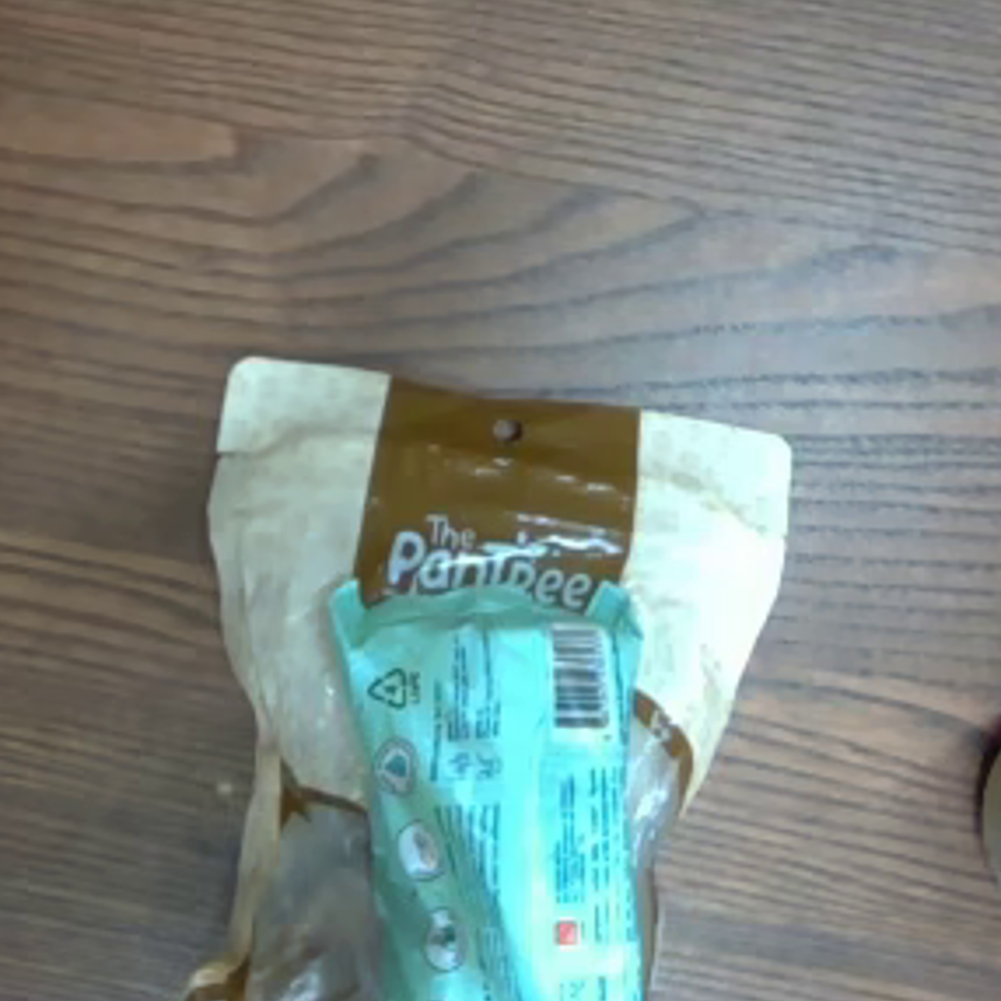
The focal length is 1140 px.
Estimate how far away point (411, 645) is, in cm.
26.2
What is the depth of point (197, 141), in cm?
31.8
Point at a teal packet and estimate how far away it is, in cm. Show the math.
Location: (488, 673)
Edge pixels: (371, 825), (623, 819)
Span in the image = sqrt((623 - 371)**2 + (825 - 819)**2) = 252 px
Real span ~ 5.9 cm
Depth = focal length * real span / span in the image = 1140 * 5.9 / 252 = 26.7 cm
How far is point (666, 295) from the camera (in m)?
0.315
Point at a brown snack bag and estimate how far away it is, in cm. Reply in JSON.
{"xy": [418, 488], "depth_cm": 29.2}
